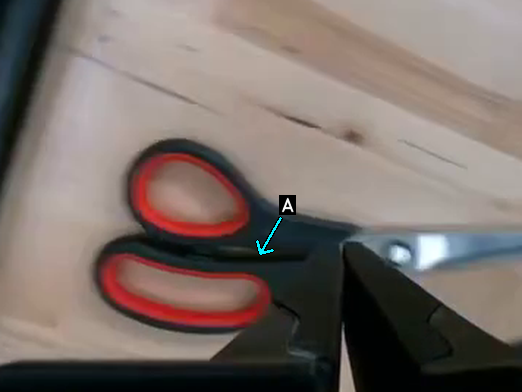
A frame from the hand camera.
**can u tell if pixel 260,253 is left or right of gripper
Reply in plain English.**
Left, as far as I can tell.

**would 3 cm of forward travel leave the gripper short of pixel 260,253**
yes

